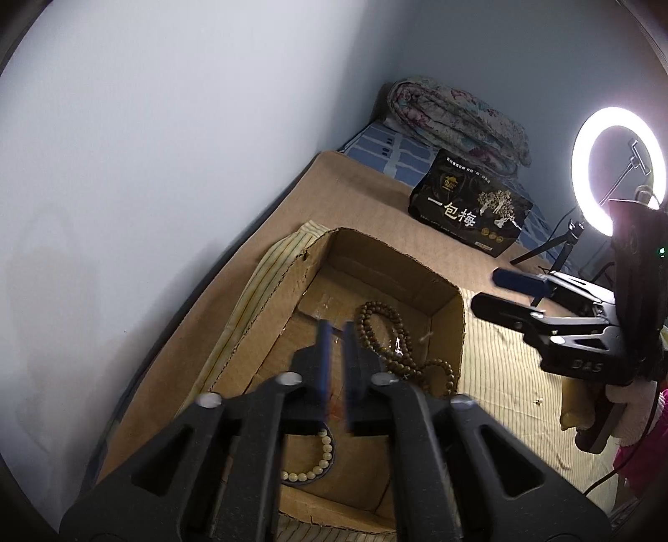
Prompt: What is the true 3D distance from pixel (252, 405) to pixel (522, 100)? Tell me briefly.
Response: 171.4 cm

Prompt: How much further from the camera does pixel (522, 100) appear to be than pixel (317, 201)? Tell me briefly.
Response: 53.2 cm more distance.

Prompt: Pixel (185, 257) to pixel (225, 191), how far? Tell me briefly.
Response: Best guess: 8.2 cm.

